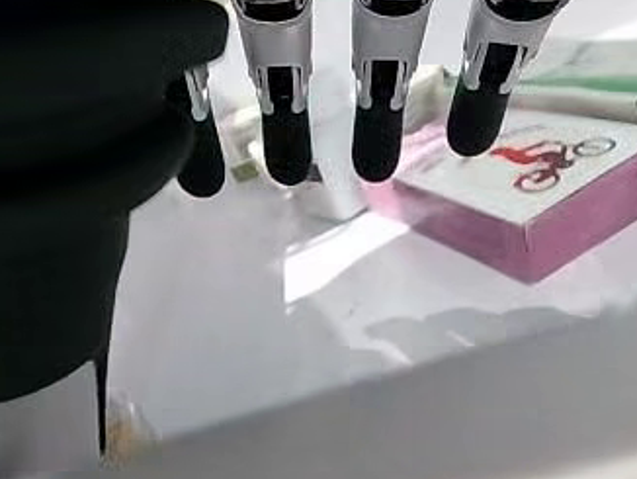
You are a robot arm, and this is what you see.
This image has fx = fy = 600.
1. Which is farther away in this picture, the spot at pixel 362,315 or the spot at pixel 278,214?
the spot at pixel 278,214
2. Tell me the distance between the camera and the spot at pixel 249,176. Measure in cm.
about 42.0 cm
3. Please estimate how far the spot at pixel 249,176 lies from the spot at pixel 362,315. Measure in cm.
about 20.8 cm
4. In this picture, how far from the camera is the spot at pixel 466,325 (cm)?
about 21.1 cm
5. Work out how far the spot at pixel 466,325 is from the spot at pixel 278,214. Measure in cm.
about 16.4 cm
